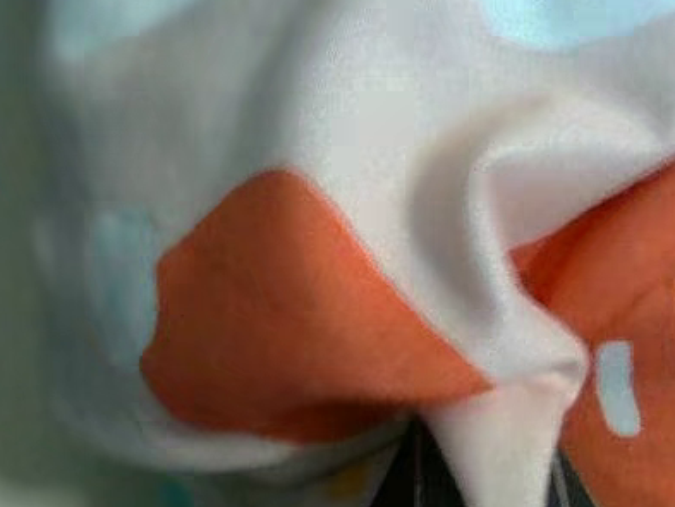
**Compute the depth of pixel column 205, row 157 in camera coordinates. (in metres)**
Around 0.082 metres.

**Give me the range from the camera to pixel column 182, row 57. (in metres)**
0.089 metres, roughly.

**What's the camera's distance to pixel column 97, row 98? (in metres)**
Pixel column 97, row 98 sits about 0.094 metres away.

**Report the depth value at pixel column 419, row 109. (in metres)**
It's 0.077 metres away.

